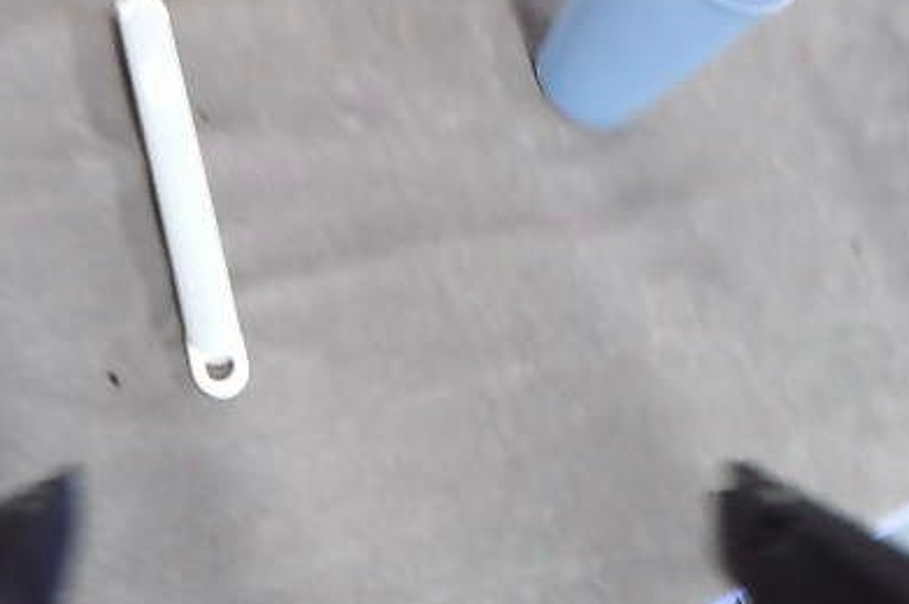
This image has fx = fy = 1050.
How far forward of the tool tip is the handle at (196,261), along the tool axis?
0.246 metres
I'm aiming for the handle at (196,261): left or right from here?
Left
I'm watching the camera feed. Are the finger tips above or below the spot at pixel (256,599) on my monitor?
Above
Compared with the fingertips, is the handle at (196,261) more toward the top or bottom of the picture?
Top
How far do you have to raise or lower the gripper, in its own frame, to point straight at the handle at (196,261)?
Down 0.053 metres
